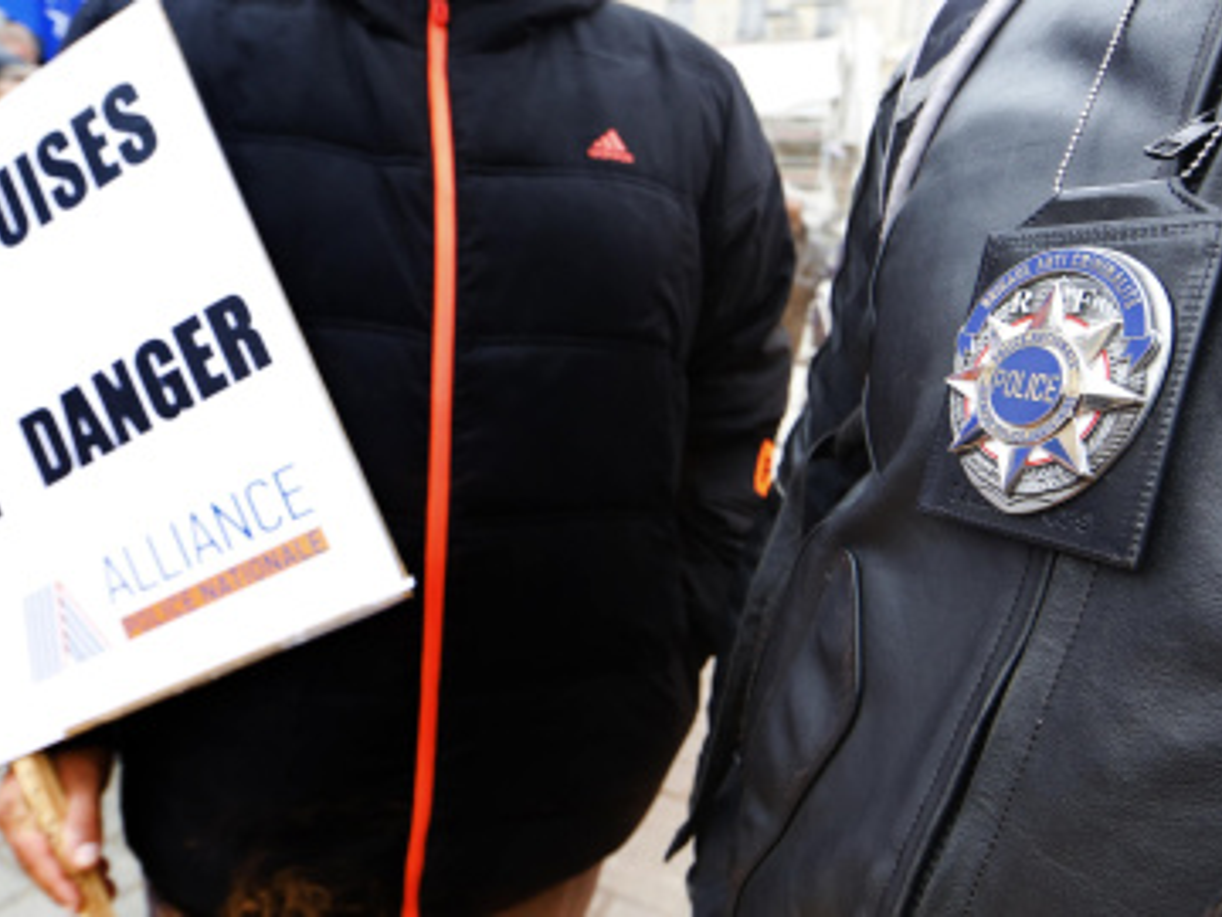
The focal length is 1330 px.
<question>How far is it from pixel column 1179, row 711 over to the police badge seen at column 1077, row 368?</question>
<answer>~9.8cm</answer>
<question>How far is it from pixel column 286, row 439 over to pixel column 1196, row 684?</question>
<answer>~33.1cm</answer>
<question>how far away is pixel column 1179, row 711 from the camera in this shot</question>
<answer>It's roughly 35.5cm from the lens.</answer>
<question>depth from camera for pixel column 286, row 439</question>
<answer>About 54.5cm.</answer>
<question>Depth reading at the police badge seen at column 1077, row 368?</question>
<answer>The depth is 38.3cm.</answer>
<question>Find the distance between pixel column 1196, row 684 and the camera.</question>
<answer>Around 35.2cm.</answer>
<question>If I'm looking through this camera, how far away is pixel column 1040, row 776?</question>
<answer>About 38.3cm from the camera.</answer>
